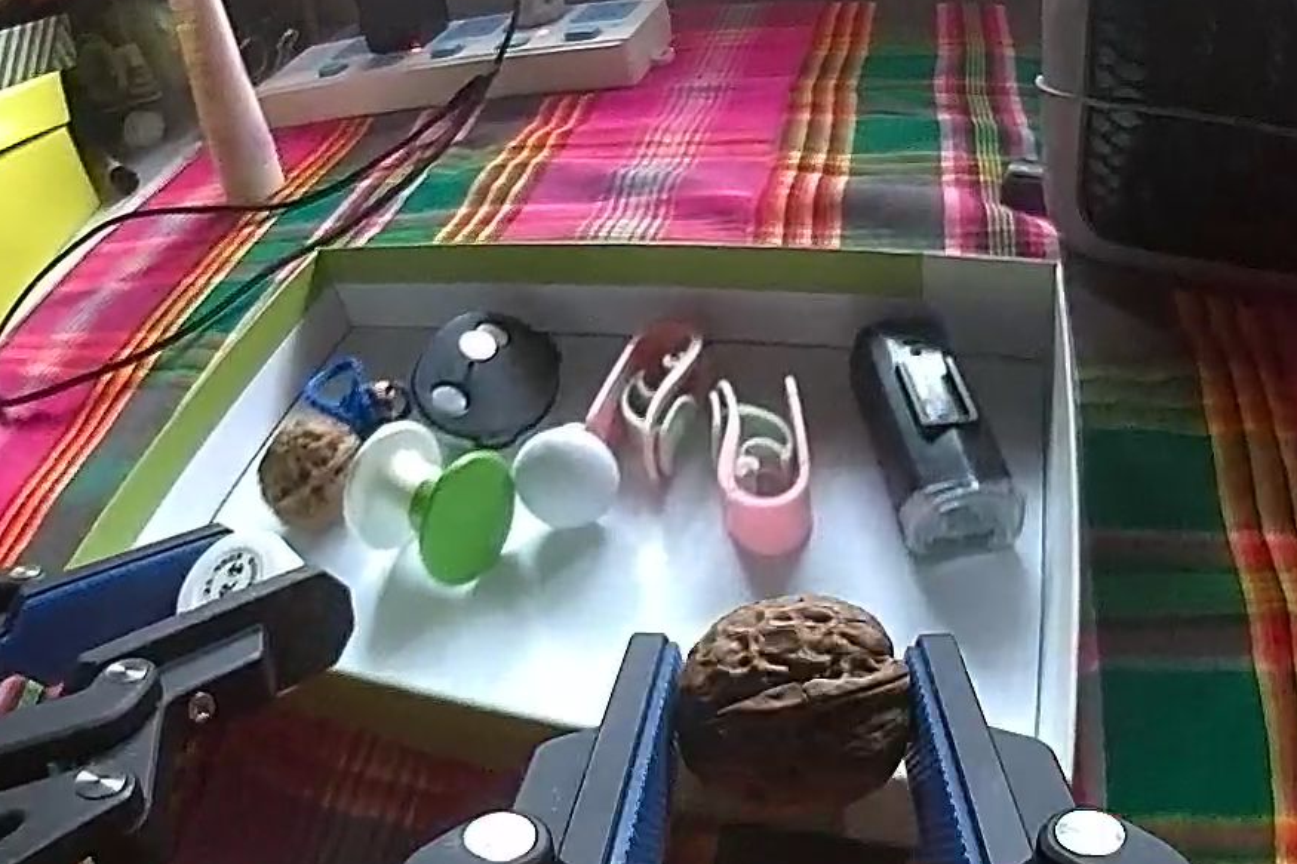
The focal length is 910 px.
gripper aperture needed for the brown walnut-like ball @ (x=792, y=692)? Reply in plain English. Maybe 28 mm.
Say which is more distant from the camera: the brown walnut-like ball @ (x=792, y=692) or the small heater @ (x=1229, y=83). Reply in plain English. My answer is the small heater.
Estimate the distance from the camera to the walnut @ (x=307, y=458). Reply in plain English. That's 219 mm.
